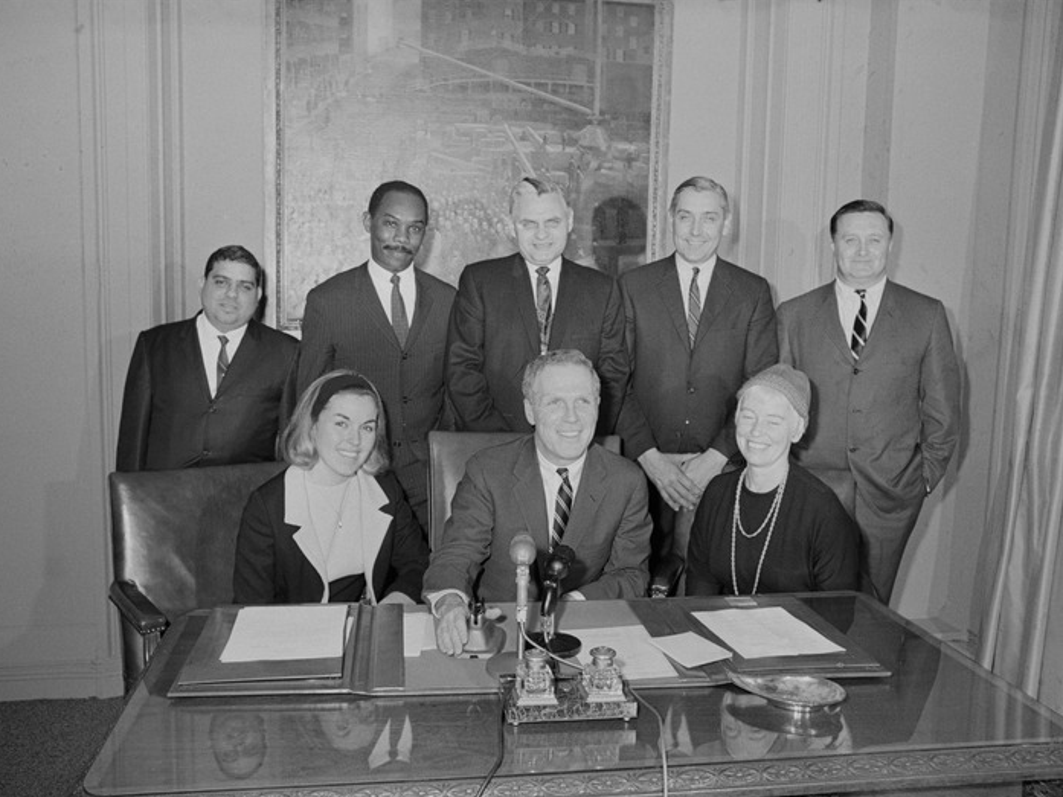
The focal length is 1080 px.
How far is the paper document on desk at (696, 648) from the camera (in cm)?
221.1
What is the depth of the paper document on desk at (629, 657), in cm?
220.9
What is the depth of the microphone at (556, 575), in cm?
214.1
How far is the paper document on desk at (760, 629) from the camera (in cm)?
231.8
